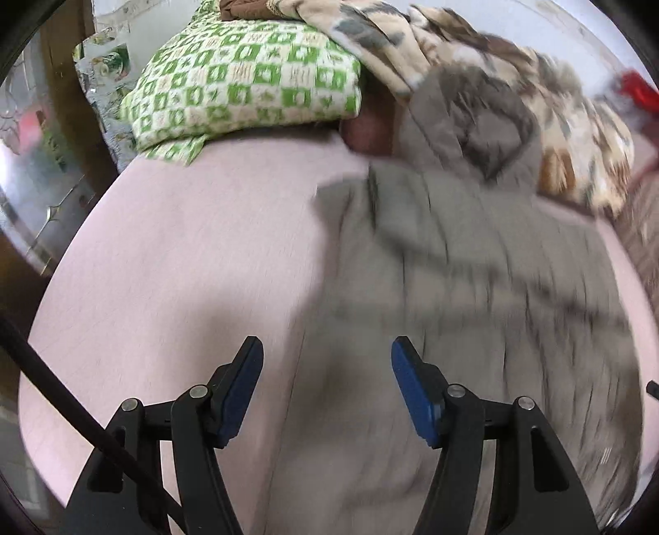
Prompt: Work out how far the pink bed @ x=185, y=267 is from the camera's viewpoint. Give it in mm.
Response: 279 millimetres.

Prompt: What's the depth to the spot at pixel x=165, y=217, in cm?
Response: 33.0 centimetres.

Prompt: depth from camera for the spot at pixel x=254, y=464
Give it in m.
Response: 0.164 metres.

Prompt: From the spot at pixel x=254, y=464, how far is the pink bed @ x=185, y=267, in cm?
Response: 23.4 centimetres.

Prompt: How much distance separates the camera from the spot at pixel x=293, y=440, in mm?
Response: 158 millimetres.

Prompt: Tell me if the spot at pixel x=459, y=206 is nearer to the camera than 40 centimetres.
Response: Yes.

